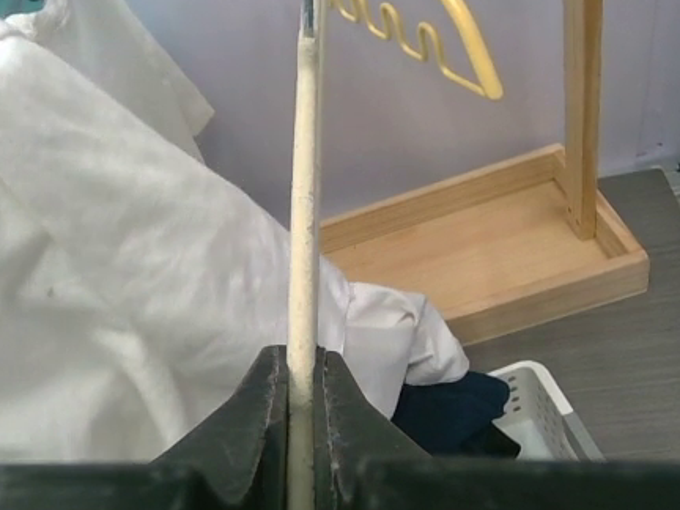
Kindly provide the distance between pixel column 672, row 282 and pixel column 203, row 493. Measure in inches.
approx 29.3 in

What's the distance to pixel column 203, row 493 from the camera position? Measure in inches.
1.5 in, roughly.

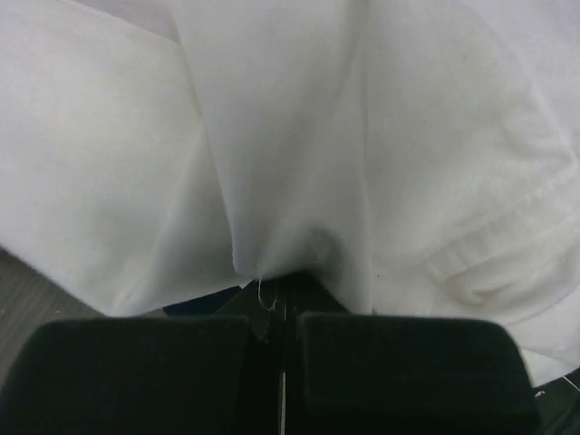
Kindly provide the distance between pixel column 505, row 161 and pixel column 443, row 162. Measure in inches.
approx 1.0 in

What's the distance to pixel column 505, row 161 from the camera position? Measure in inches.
5.1 in, roughly.

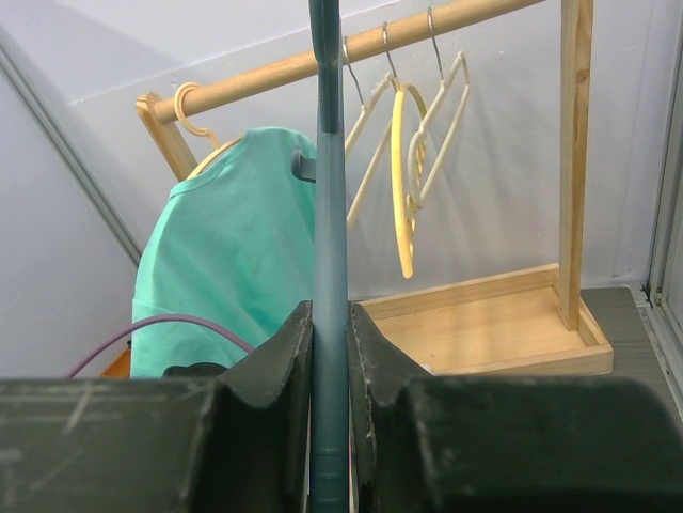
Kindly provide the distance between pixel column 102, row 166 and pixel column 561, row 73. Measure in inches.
approx 38.2 in

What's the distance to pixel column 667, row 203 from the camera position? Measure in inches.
27.3 in, roughly.

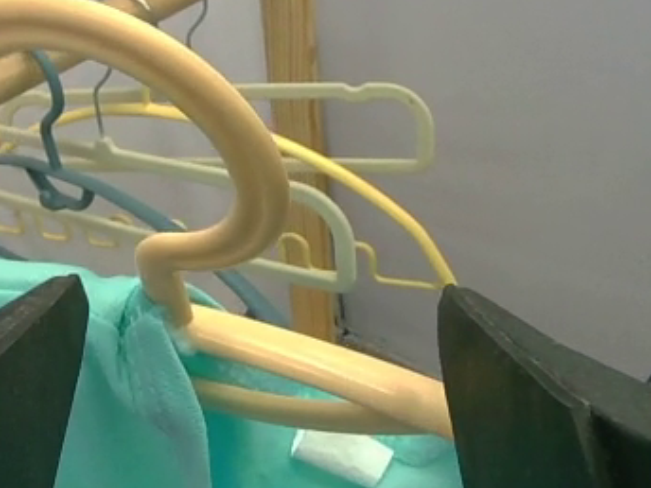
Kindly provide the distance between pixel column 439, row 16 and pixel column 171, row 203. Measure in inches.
approx 13.8 in

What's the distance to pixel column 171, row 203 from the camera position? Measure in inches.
32.3 in, roughly.

